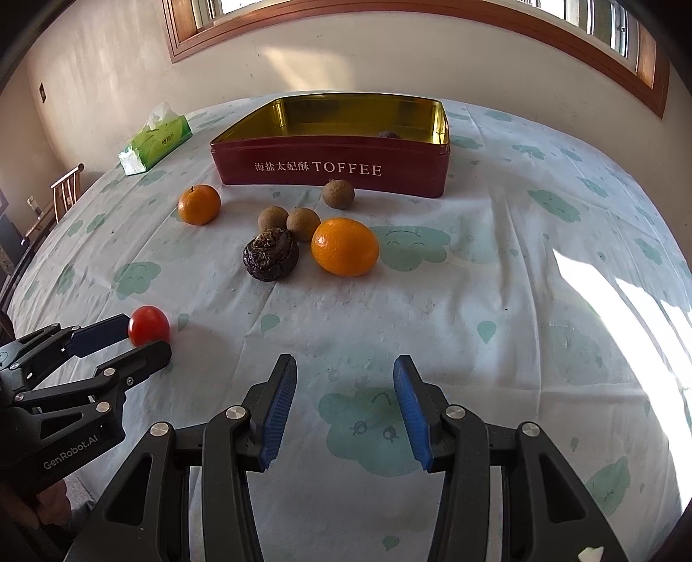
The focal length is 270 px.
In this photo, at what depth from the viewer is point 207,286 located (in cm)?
17.1

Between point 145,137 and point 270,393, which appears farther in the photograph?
point 145,137

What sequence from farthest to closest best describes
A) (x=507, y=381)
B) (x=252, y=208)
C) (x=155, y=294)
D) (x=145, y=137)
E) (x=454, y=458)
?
1. (x=145, y=137)
2. (x=252, y=208)
3. (x=155, y=294)
4. (x=507, y=381)
5. (x=454, y=458)

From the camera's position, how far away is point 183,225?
22.0 centimetres

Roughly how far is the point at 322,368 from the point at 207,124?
0.59 m

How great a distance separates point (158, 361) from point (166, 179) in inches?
12.01

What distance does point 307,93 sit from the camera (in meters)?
0.47

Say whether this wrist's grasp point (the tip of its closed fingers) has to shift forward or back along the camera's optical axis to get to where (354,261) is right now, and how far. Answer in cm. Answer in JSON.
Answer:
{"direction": "forward", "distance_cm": 2.0}

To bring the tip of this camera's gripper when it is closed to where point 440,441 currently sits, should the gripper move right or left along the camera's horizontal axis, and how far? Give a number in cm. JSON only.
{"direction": "right", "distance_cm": 2.7}

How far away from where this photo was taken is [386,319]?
148 mm

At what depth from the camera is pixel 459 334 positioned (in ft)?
0.45

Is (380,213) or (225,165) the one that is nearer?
(380,213)

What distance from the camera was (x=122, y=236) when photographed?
0.754 feet

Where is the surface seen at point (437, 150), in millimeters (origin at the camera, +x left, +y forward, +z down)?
(-72, 175, -111)

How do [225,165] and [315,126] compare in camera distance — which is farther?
[315,126]

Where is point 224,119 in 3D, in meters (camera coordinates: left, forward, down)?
(0.257, 0.439, -0.372)

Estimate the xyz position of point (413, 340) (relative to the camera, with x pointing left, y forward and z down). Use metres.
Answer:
(-0.037, 0.139, 0.026)

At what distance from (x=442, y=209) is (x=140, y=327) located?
236mm

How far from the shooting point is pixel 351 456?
0.11m

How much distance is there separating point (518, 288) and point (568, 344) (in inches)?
2.08

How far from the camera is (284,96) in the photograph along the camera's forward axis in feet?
1.59

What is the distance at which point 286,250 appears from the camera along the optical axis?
161 millimetres

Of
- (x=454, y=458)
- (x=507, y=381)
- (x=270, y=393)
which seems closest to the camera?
(x=454, y=458)

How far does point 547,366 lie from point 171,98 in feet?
4.04

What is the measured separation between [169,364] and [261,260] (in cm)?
9.0

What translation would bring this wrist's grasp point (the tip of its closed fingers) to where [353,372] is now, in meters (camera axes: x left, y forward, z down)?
(-0.003, 0.003, 0.004)

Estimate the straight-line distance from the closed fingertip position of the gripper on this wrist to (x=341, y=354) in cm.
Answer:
1.0
